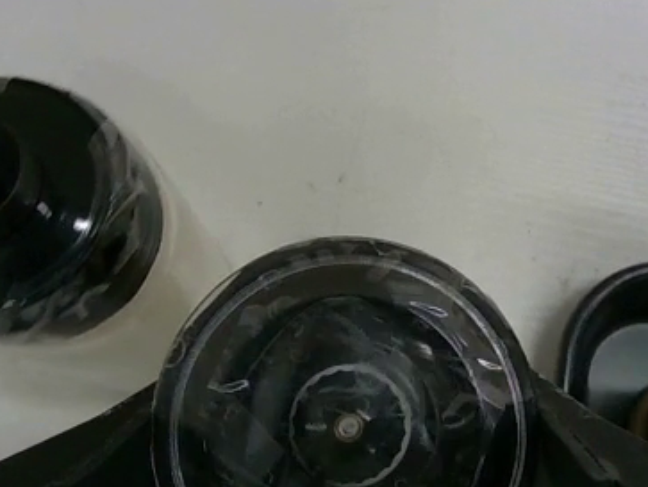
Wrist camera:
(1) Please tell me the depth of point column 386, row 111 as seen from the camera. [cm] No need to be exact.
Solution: 28
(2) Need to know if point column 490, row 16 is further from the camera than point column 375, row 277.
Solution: yes
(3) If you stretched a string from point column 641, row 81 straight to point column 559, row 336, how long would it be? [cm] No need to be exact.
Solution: 11
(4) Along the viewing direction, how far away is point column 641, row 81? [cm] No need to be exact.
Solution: 27
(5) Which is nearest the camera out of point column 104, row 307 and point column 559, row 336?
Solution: point column 104, row 307
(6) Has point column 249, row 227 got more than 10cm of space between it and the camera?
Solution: yes
